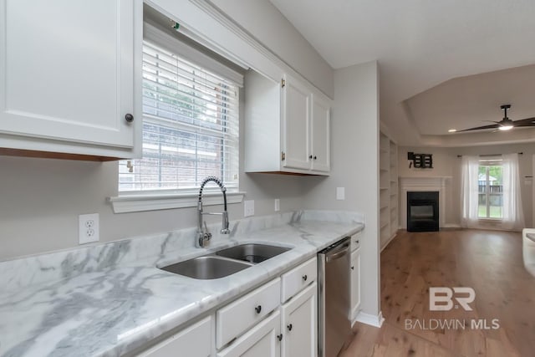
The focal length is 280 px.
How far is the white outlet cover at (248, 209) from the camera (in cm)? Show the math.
Edges: (248, 200), (248, 216)
True span: about 12.8 cm
Span in the image = 216 - 200 = 16 px
Depth = focal length * true span / span in the image = 280 * 12.8 / 16 = 224.0 cm
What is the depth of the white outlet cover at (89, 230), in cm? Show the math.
Edges: (89, 213), (89, 243)
True span: about 12.5 cm
Span in the image = 243 - 213 = 30 px
Depth = focal length * true span / span in the image = 280 * 12.5 / 30 = 116.7 cm
